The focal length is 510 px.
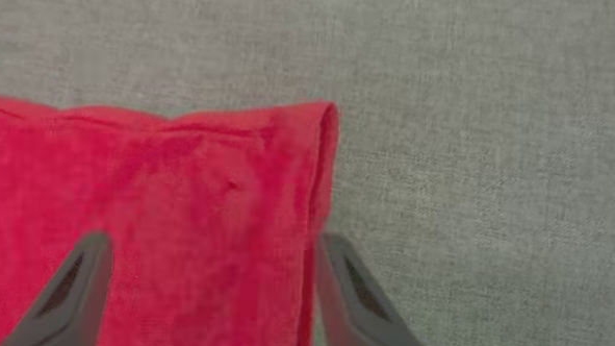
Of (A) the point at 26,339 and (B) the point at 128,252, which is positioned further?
(B) the point at 128,252

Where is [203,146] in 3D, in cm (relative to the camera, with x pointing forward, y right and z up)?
(16.3, -3.3, 0.8)

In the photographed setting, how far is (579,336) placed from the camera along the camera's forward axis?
6.64 inches

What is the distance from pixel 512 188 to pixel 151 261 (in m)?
0.118

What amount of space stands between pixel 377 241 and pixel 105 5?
133mm

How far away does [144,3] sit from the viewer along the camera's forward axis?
190 mm

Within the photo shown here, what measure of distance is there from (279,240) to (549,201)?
0.088m

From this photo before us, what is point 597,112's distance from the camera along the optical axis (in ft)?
0.635

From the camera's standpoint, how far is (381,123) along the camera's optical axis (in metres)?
0.183

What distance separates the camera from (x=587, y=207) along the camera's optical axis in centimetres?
18.2

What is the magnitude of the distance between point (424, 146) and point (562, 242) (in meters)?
0.050

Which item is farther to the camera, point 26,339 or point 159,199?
point 159,199

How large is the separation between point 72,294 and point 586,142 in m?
0.171

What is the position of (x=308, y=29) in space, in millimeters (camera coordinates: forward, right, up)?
(193, 0, 53)

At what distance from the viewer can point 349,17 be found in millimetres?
196

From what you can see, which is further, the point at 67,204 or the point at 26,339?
the point at 67,204

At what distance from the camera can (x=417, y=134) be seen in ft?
0.600

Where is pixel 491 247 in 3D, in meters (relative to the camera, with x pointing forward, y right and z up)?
(0.174, 0.056, -0.023)

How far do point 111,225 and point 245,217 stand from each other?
0.043 meters

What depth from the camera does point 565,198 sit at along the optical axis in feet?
0.596

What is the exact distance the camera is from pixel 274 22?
0.193 metres
